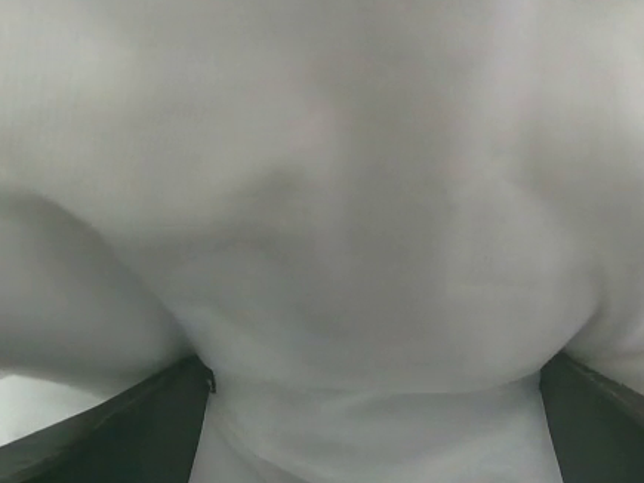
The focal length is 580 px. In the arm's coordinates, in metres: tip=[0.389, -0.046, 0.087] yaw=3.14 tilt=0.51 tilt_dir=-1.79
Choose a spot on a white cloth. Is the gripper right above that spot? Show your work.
White cloth: pixel (384, 172)
Where the gripper would land: (372, 373)
Error right in the image ≈ 0.000 m
Error up in the image ≈ 0.055 m
Image right, in the arm's axes = (cos(yaw), sin(yaw)) = (cos(3.14), sin(3.14)) = (-1.000, 0.002)
Image up, in the arm's axes = (-sin(yaw), cos(yaw)) = (-0.002, -1.000)
Move = error right × image right + error up × image up = 0.000 × (-1.000, 0.002) + 0.055 × (-0.002, -1.000) = (0.000, -0.055) m
Goal = tip + move = (0.389, -0.046) + (0.000, -0.055) = (0.389, -0.101) m
Length of the move = √(0.000² + (-0.055)²) = 0.055 m
Lined up (within 0.02 m)? 0.055 ≥ 0.02, so no
